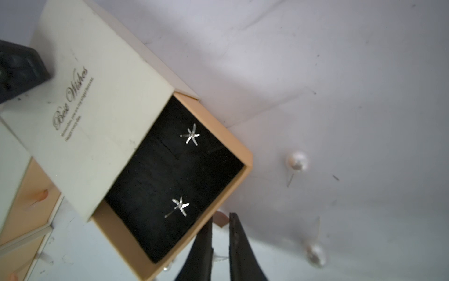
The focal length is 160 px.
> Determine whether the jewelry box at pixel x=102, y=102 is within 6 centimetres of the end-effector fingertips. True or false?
false
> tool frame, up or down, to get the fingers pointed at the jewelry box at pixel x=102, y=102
up
